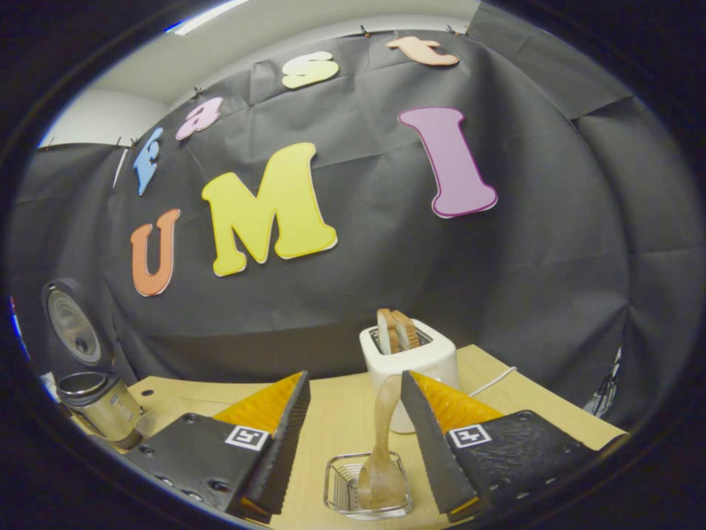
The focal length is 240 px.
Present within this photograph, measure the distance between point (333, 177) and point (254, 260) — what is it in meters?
0.276

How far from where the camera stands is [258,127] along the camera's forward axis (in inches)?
21.99

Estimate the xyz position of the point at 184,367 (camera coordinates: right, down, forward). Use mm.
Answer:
(-559, 367, 582)

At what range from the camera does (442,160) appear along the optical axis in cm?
42.7

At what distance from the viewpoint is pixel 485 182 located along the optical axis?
1.385 ft

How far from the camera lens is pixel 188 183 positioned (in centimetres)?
60.2

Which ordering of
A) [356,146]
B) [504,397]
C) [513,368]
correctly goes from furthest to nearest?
[356,146] > [513,368] > [504,397]

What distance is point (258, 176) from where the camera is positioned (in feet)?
1.754

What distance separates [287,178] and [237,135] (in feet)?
0.996

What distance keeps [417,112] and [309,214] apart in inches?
14.10

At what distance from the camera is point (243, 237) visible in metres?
0.536

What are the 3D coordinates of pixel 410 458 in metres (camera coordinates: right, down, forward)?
(0.079, 0.285, 0.210)

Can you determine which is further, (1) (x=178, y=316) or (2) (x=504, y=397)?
(1) (x=178, y=316)

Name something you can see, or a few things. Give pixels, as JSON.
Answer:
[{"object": "spoon", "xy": [383, 449]}, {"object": "holder", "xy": [343, 490]}]

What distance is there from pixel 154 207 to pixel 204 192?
0.295 metres

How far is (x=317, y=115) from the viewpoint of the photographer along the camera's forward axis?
1.720 ft

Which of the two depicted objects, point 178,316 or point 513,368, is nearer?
point 513,368

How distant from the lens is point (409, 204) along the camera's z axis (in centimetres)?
45.4
